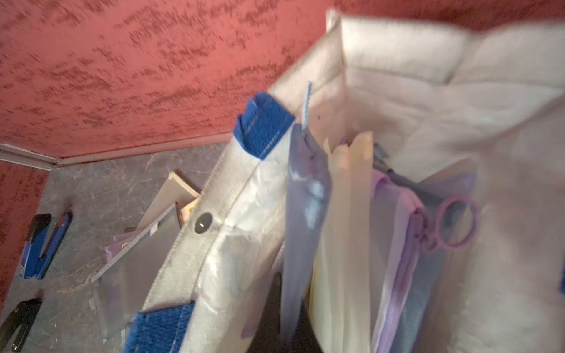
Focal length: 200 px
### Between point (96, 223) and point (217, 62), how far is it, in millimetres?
roughly 506mm

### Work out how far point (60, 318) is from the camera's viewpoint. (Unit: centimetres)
roughly 44.6cm

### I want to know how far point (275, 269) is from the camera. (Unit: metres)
roughly 0.202m

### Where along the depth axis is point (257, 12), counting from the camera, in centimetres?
roughly 20.5cm

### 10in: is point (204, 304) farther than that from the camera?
no

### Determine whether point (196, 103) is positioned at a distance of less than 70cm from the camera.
yes

